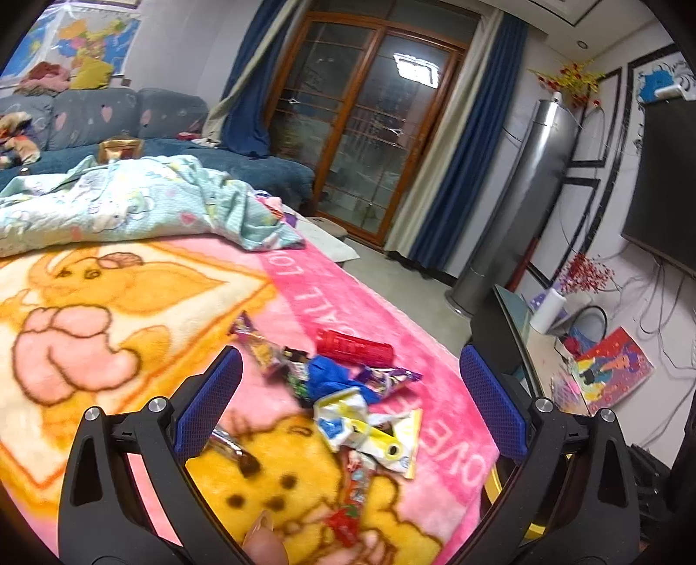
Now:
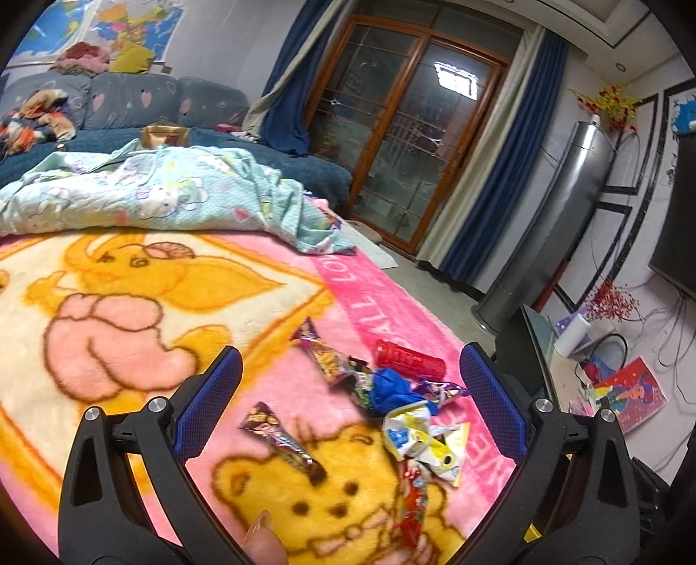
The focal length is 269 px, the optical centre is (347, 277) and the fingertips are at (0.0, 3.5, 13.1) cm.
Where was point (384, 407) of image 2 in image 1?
[316, 396]
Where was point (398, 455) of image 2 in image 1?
[332, 446]
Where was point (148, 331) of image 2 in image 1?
[98, 337]
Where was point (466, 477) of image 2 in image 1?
[423, 468]
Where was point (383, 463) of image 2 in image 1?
[323, 455]
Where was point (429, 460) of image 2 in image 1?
[371, 450]
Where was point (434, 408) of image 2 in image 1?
[371, 395]
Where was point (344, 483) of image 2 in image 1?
[280, 476]
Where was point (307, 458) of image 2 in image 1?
[237, 450]
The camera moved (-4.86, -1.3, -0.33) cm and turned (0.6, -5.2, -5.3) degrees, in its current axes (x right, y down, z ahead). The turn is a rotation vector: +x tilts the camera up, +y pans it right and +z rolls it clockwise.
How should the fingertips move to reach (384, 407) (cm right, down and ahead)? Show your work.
In image 1: (316, 396)
Lens distortion: too large to triangulate
Depth ≈ 21.3 cm
Right of the camera ≈ 3.2 cm
Down from the camera ≈ 11.4 cm
Offset = (right, down, depth) - fingertips = (3.2, 11.4, 21.3) - (0.0, 3.5, 13.1) = (3.2, 7.9, 8.2) cm
Between the fingers? no
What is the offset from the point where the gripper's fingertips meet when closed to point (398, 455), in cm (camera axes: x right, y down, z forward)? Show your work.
In image 1: (332, 446)
Lens distortion: too large to triangulate
Depth ≈ 17.7 cm
Right of the camera ≈ 4.1 cm
Down from the camera ≈ 14.3 cm
Offset = (right, down, depth) - fingertips = (4.1, 14.3, 17.7) - (0.0, 3.5, 13.1) = (4.1, 10.8, 4.6) cm
Between the fingers? no
